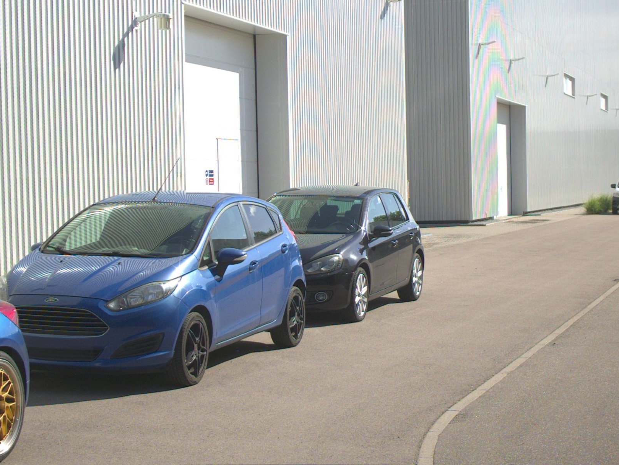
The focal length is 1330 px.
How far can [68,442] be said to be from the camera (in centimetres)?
814

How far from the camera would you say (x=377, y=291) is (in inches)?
590

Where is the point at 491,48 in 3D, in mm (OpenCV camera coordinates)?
(6138, -6145, 44747)

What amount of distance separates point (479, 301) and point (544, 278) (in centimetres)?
435

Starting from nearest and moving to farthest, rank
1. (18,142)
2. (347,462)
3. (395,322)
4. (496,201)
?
(347,462), (395,322), (18,142), (496,201)

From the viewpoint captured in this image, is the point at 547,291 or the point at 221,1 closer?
the point at 547,291

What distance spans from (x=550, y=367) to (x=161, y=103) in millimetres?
10508

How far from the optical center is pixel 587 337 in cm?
1354

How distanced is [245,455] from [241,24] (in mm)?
18471

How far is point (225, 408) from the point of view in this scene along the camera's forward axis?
30.7 feet

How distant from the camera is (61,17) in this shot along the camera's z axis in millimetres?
17524

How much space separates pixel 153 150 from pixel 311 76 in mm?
7682

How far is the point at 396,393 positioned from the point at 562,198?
50802mm

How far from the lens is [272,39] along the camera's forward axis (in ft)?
86.4

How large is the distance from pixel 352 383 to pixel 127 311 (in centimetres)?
194

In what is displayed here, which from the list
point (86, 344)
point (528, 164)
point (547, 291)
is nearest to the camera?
point (86, 344)

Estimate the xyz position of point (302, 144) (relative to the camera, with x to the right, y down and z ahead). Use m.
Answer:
(-0.15, -1.74, 26.48)

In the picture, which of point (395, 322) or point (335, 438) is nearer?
point (335, 438)

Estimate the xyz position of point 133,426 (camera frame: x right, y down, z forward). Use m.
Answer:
(-1.15, 1.25, 8.66)

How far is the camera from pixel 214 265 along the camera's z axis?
10.7 metres

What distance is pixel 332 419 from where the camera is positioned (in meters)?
9.01

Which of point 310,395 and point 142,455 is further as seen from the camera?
point 310,395

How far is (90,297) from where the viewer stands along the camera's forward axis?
9.71 meters
